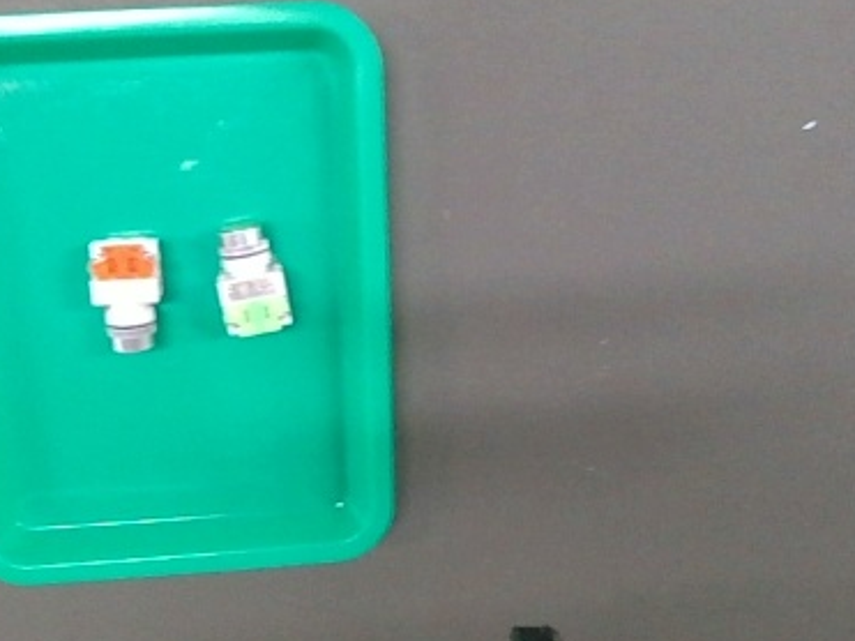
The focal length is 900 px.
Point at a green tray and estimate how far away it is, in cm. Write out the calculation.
Position in the image: (213, 450)
Endpoints: (131, 10), (160, 572)
Span in pixels = √((160 - 131)² + (572 - 10)²) = 563 px
True span ≈ 33.1 cm
Distance from the camera = focal length · true span / span in pixels = 900 · 33.1 / 563 = 52.9 cm
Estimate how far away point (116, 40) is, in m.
0.481
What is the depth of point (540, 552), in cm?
60.4
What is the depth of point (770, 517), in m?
0.609
